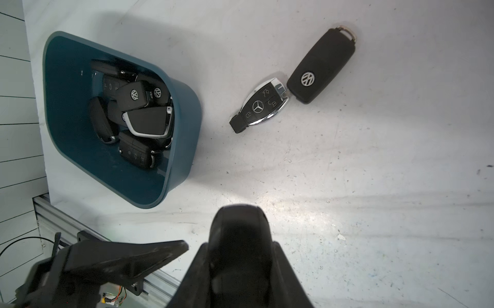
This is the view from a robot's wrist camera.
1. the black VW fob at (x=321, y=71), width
0.034 m.
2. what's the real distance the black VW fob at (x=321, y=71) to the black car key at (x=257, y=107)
0.070 m.
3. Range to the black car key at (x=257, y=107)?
0.197 m.
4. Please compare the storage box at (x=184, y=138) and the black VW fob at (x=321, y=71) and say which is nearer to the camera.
The black VW fob.
